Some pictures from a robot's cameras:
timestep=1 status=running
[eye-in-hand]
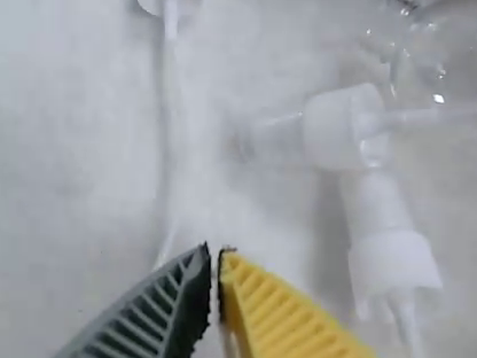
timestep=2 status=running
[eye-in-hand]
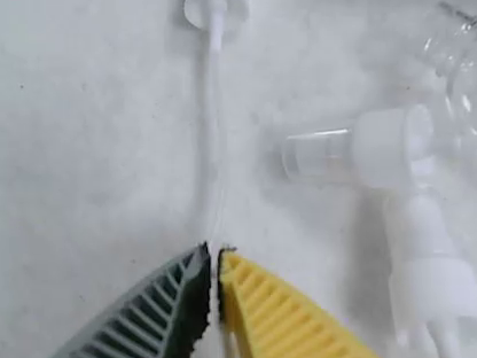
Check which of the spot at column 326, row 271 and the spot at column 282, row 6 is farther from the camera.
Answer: the spot at column 282, row 6
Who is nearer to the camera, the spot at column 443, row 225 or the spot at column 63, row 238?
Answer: the spot at column 443, row 225
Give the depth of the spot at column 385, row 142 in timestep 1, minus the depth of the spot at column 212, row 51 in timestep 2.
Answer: -1.2 inches
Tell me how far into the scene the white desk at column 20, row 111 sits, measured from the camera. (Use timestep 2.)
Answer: roughly 8.1 inches
